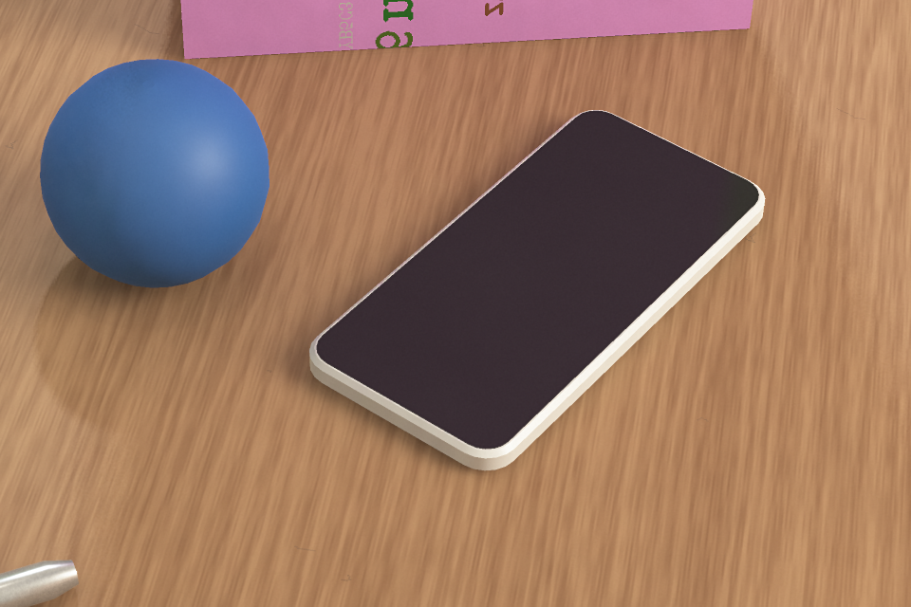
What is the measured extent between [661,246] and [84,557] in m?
0.200

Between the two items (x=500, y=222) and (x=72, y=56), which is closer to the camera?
(x=500, y=222)

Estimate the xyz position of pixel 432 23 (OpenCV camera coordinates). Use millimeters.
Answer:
(-8, -92, 842)

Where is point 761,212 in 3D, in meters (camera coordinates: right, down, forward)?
(0.094, -0.028, 0.787)

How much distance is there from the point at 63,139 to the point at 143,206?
0.032 meters

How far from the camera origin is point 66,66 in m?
0.838

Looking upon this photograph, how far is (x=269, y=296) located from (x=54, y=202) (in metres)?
0.071

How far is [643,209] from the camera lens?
0.781 metres

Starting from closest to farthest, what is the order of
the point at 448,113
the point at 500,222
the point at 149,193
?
the point at 149,193 → the point at 500,222 → the point at 448,113

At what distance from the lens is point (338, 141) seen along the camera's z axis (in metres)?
0.814

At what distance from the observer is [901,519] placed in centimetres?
70.4

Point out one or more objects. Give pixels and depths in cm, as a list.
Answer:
- phone [536, 288]: 75.5 cm

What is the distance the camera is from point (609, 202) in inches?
30.83

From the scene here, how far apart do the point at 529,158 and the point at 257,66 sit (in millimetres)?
103

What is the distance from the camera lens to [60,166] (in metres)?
0.727

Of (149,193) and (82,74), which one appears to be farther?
(82,74)

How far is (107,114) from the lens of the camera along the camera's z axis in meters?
0.722

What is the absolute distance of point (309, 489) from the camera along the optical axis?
27.81 inches
